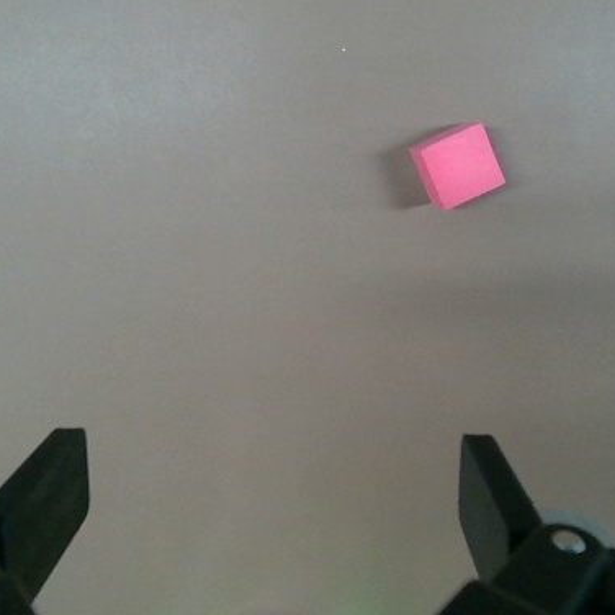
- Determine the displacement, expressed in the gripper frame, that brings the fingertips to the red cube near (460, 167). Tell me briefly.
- Should be 5.5in right, 3.2in up and 15.9in forward.
